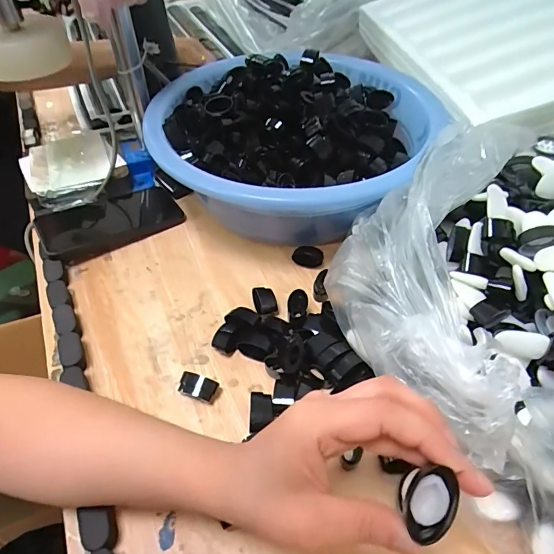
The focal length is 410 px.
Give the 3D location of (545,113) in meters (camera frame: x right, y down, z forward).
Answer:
(0.317, -0.193, 0.490)

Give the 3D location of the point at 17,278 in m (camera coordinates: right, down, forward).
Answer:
(-0.809, 0.005, 1.291)

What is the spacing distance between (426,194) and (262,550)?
0.934 ft

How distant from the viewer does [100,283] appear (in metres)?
0.45

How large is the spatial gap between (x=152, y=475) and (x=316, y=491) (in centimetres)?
10.2

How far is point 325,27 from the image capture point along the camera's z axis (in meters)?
0.73

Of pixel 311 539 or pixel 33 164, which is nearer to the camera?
pixel 311 539

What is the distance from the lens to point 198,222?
0.53 m

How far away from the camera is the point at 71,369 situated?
365 millimetres

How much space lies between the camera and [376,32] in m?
0.73

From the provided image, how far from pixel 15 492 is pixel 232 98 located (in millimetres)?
484

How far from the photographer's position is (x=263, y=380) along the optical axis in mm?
371

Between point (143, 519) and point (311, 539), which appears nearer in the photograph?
point (311, 539)

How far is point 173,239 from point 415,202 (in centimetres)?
30.3

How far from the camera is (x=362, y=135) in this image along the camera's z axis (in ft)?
1.65

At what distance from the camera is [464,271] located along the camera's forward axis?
14.82 inches

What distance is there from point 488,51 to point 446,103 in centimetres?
22.0

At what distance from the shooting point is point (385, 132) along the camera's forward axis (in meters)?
0.51

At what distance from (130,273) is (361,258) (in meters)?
0.27

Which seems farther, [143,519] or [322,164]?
[322,164]

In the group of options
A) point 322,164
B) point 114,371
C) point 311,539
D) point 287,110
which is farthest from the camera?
point 287,110

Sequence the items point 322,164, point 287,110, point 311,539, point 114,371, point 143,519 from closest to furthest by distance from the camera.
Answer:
point 311,539 → point 143,519 → point 114,371 → point 322,164 → point 287,110

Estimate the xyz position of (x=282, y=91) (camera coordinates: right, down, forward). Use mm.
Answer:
(8, -254, 567)
